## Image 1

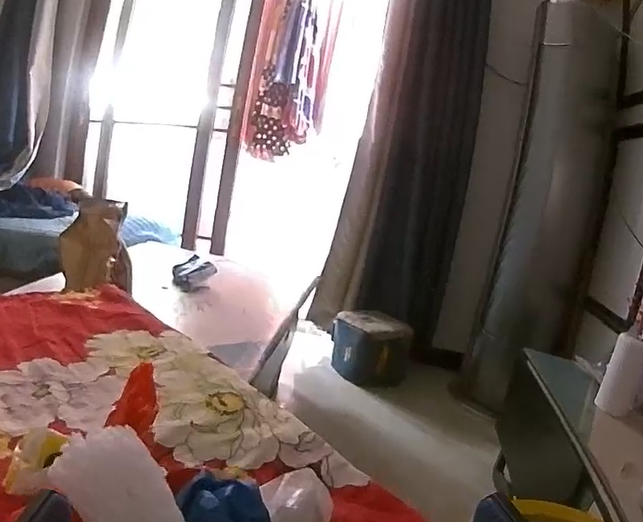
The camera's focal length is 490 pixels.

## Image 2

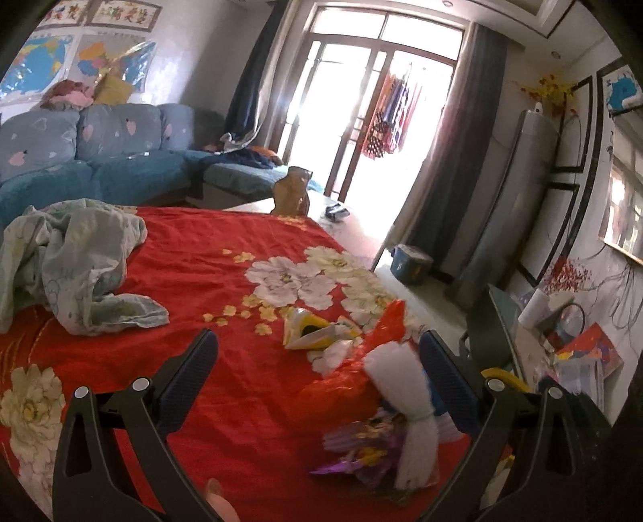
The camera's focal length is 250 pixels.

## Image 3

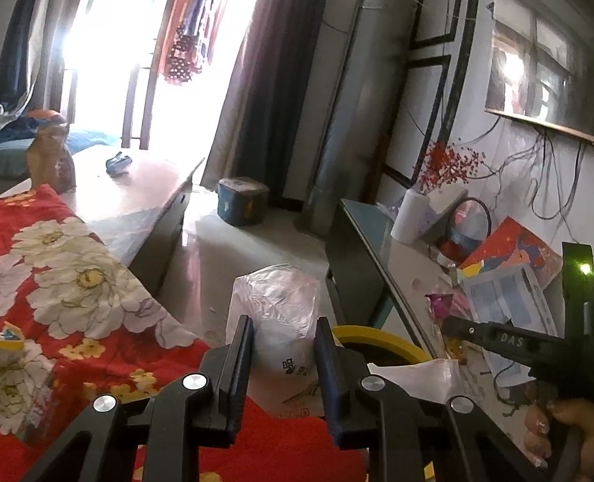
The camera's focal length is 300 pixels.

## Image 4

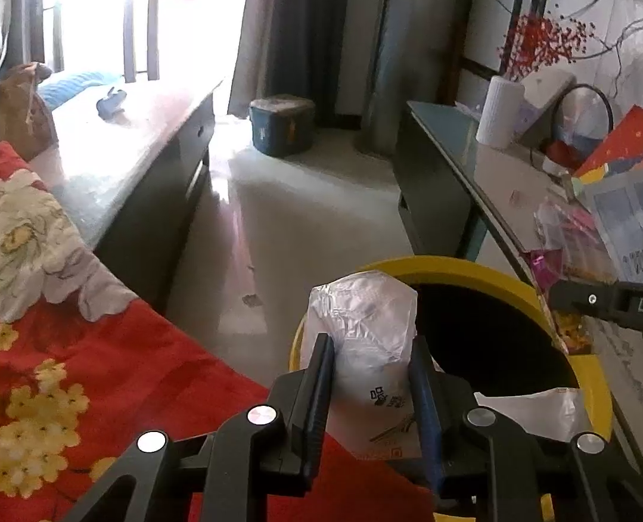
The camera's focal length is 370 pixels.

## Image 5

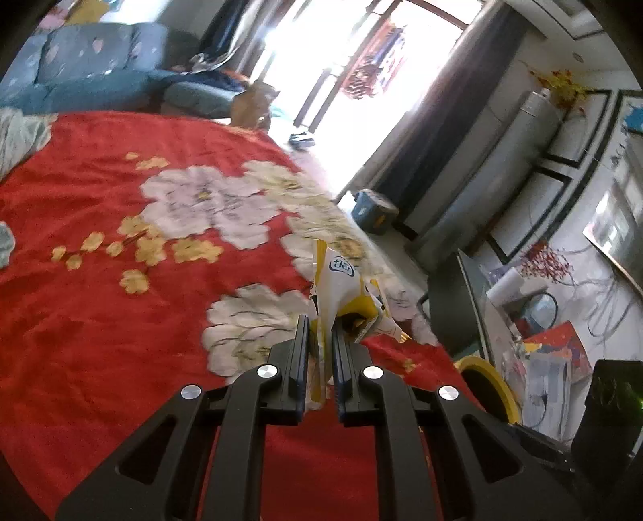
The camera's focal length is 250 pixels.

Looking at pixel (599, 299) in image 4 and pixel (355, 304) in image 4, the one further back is pixel (599, 299) in image 4.
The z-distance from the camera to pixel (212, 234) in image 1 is 2.69 meters.
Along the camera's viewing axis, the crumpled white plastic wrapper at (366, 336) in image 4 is 0.11 meters out.
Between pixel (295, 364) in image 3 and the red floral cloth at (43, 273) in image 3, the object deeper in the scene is the red floral cloth at (43, 273) in image 3.
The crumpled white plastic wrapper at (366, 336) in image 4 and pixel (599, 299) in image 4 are 0.14 meters apart.
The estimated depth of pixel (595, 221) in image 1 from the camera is 1.87 meters.
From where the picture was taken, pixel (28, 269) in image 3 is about 0.28 meters away.
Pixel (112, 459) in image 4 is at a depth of 0.13 meters.
